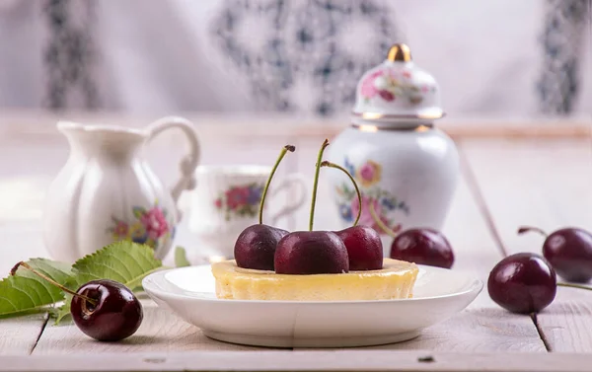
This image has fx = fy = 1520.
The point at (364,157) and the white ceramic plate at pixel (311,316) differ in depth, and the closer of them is the white ceramic plate at pixel (311,316).
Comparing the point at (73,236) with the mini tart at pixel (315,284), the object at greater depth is the point at (73,236).
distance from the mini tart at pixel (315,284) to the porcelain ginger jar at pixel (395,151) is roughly 24.7 cm
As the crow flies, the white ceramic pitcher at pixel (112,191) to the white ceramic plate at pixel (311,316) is 20.1 cm.
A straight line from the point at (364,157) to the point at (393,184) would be 2.0 cm long.
